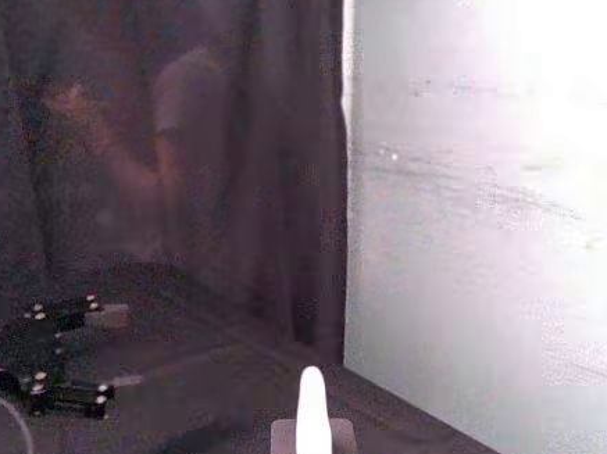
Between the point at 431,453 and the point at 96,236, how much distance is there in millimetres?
615

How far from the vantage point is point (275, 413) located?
515mm

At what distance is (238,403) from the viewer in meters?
0.53

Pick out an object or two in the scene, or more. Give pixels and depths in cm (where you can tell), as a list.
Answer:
- handle (313, 446)
- dark pane (165, 147): 86.2 cm

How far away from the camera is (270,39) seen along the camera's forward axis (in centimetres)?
85.8

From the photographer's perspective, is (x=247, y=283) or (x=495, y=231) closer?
(x=495, y=231)

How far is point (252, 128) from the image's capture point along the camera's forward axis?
0.89 meters

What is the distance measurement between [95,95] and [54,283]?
11.55 inches

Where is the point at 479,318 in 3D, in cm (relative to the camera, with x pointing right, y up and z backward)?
(25.7, -13.5, -81.4)

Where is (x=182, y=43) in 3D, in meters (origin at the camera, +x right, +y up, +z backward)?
(-0.184, 0.278, -0.822)

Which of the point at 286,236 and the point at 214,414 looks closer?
the point at 214,414

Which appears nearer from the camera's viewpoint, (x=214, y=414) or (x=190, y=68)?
(x=214, y=414)

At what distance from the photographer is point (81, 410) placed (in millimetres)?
366

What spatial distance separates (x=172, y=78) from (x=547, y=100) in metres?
0.53

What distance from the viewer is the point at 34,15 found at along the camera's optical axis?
713mm

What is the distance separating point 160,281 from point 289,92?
364 millimetres

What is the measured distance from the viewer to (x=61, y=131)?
2.552 ft

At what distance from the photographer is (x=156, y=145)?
85.5 centimetres
